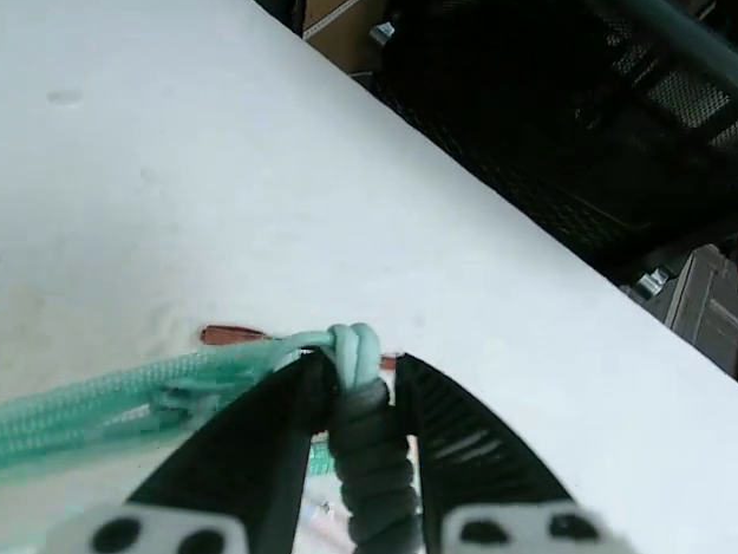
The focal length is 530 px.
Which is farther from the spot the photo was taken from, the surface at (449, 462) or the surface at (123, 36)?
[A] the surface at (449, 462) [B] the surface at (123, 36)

[B]

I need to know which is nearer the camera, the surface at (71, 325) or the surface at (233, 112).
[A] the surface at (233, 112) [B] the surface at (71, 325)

[B]

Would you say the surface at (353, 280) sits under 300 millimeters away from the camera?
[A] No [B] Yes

[A]

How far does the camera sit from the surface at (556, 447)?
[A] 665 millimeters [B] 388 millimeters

[B]

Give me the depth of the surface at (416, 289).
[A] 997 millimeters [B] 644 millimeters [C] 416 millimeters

[C]

